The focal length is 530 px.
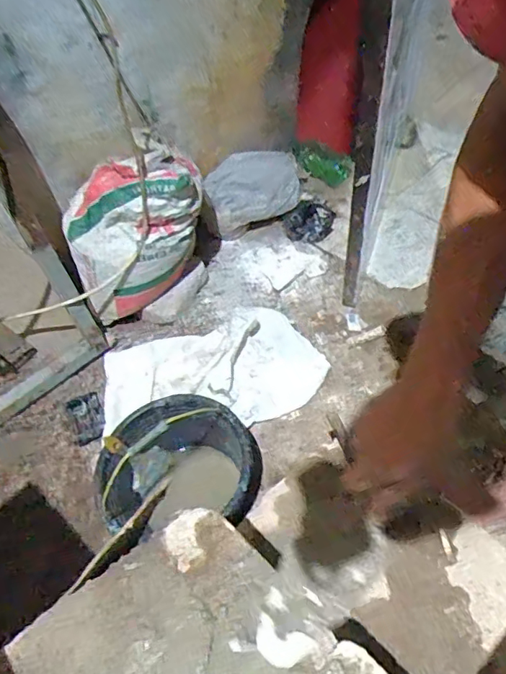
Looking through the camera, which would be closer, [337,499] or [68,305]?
[337,499]

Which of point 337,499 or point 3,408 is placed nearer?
point 337,499

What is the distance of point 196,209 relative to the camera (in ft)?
3.816

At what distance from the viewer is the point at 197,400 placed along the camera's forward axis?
1.069 m

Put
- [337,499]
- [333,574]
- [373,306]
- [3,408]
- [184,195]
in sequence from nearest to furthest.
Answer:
1. [333,574]
2. [337,499]
3. [184,195]
4. [3,408]
5. [373,306]

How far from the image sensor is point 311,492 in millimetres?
841

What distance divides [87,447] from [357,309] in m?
0.742

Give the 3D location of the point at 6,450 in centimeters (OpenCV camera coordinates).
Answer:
(-56.9, 26.2, 121.3)

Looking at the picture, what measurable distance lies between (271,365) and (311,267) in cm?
33.7

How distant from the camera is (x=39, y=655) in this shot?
0.500 m

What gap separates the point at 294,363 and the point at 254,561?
29.92 inches

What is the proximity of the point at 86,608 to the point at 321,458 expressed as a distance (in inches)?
17.79

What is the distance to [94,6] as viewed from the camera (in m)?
1.152

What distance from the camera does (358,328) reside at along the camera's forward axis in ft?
4.358

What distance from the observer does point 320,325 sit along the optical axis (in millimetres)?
1362

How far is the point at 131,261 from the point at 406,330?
67.4 cm

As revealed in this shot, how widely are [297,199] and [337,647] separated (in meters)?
1.249

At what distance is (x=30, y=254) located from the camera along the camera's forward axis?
1159mm

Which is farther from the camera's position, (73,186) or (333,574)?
(73,186)

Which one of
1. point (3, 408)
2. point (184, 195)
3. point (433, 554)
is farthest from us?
point (3, 408)

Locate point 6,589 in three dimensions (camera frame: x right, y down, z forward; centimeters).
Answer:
(-49.4, 50.7, 105.7)

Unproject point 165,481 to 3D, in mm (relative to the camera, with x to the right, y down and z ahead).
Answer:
(-182, 301, 1095)

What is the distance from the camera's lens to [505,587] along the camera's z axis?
0.723m
